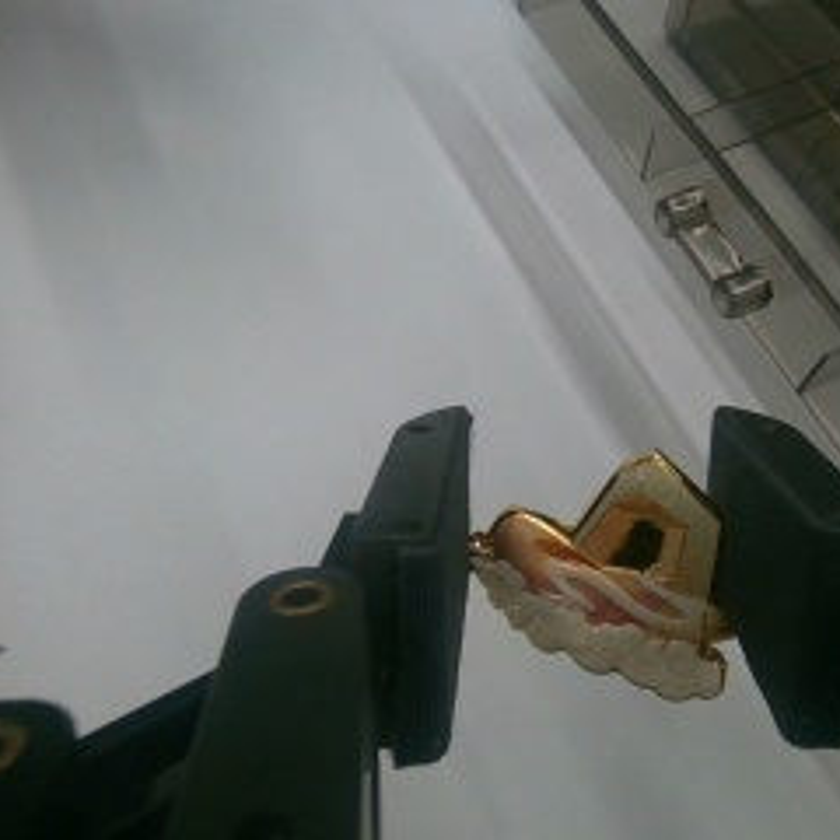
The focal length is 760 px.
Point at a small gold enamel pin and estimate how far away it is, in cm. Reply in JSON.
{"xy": [596, 586], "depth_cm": 8.3}
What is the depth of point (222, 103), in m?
0.248
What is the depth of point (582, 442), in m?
0.203
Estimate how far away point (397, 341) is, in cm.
21.2
